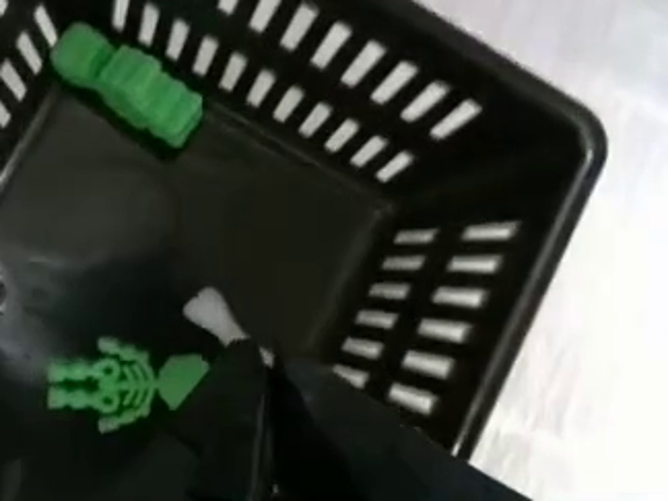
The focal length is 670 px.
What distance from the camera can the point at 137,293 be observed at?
144mm

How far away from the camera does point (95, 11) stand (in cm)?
13.6

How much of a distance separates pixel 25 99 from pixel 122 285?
0.045 metres

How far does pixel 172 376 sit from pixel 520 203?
7.5 centimetres

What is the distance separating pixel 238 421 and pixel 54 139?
0.310 feet

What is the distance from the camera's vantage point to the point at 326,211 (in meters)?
0.160

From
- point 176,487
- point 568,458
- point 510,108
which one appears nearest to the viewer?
point 176,487

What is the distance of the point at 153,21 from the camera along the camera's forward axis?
0.449 ft

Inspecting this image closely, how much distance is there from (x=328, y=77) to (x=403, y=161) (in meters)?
0.027

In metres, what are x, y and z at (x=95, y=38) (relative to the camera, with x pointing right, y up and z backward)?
(-0.051, 0.046, -0.138)

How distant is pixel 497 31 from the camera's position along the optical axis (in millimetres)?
184

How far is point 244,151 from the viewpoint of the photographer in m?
0.155

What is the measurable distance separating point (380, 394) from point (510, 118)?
56 millimetres

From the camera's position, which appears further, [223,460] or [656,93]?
[656,93]

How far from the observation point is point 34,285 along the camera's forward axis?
0.451 feet

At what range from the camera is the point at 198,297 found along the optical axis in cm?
14.9

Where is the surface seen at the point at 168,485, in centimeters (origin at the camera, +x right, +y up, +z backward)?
(-1.5, -2.2, -6.0)

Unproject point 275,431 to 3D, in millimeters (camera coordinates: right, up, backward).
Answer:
(-9, -26, -94)

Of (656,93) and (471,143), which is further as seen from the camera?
(656,93)

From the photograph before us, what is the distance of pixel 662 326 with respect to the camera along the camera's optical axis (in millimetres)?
191

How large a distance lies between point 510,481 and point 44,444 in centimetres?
11.2

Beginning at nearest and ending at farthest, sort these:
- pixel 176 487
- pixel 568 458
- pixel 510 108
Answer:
pixel 176 487, pixel 510 108, pixel 568 458

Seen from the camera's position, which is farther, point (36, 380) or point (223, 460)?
point (36, 380)
